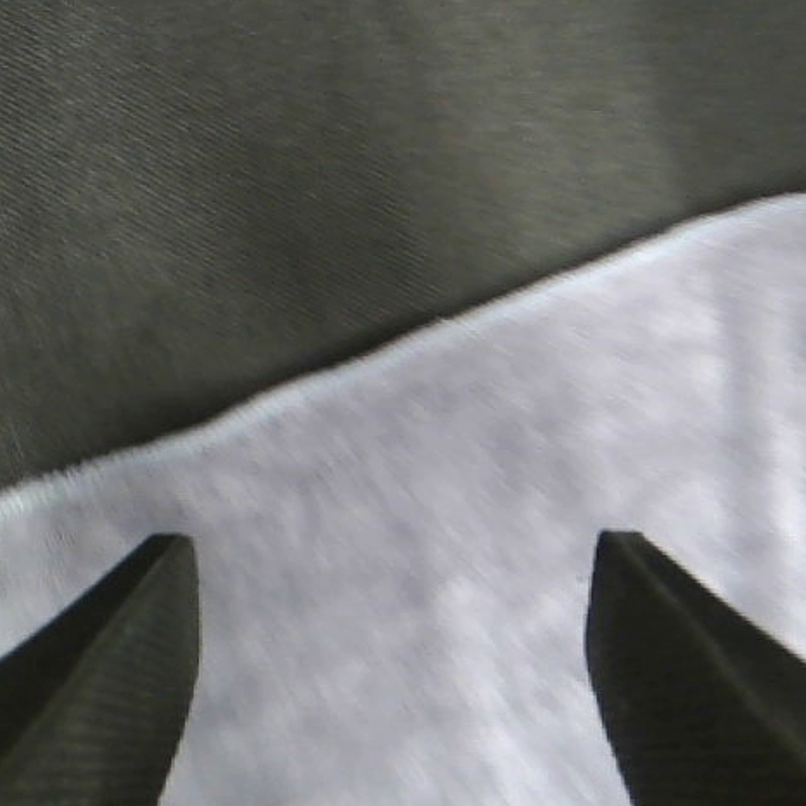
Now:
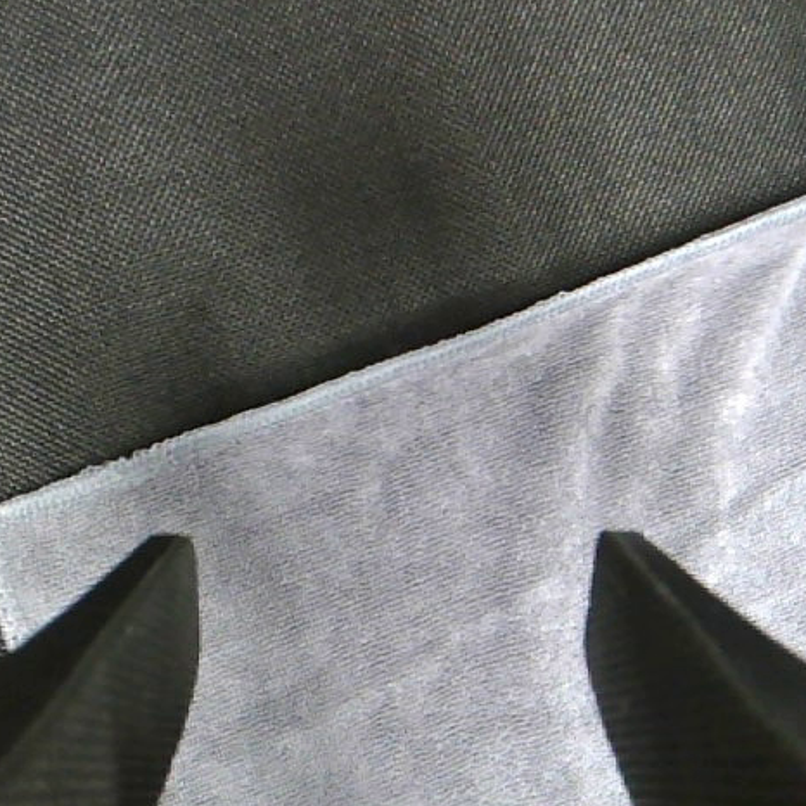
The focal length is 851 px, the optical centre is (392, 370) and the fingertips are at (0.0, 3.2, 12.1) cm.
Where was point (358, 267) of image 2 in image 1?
[292, 297]
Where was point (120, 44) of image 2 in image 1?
[77, 98]
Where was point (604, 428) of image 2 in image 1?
[504, 442]
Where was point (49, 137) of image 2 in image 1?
[11, 178]
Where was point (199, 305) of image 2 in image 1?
[148, 331]
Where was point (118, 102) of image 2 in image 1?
[75, 149]
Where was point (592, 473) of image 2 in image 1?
[494, 483]
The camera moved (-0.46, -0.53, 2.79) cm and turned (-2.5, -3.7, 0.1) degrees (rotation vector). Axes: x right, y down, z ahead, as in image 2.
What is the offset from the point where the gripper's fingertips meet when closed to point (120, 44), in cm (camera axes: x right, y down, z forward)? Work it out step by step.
Match in image 1: (77, 98)
Lens distortion: small
With the camera's turn undone = (77, 98) rotated by (2.5, 3.7, -0.1) degrees = (133, 63)
Disparity in y = 63 − 44 = 19 px
Pixels from centre = 63 − 370 = -307 px
Depth = (focal length × move down − pixels from centre × move ahead) ÷ disparity = (851 × (-0.53) − (-307) × 2.79) ÷ 19 = (-451.03 − (-856.53)) ÷ 19 = 405.5 ÷ 19 = 21.3 cm
Right of the camera = (x − centre x) × depth ÷ focal length = (120 − 392) × 21.3 ÷ 851 = -6.8 cm
Down from the camera = (y − centre y) × depth ÷ focal length = (44 − 370) × 21.3 ÷ 851 = -8.2 cm
Offset = (right, down, depth) − fingertips = (-6.8, -8.2, 21.3) − (0.0, 3.2, 12.1) = (-6.8, -11.4, 9.2) cm
Would the fingertips close on that exact spot? no
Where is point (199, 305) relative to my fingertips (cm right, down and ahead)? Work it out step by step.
Match in image 1: (148, 331)
Lens distortion: small, but the point shifts too little to triangulate reliably
Estimated depth ≈ 21.5 cm
Right of the camera = (x − centre x) × depth ÷ focal length = (199 − 392) × 21.5 ÷ 851 = -4.9 cm
Down from the camera = (y − centre y) × depth ÷ focal length = (305 − 370) × 21.5 ÷ 851 = -1.6 cm
Offset = (right, down, depth) − fingertips = (-4.9, -1.6, 21.5) − (0.0, 3.2, 12.1) = (-4.9, -4.8, 9.4) cm
Would the fingertips close on that exact spot? no
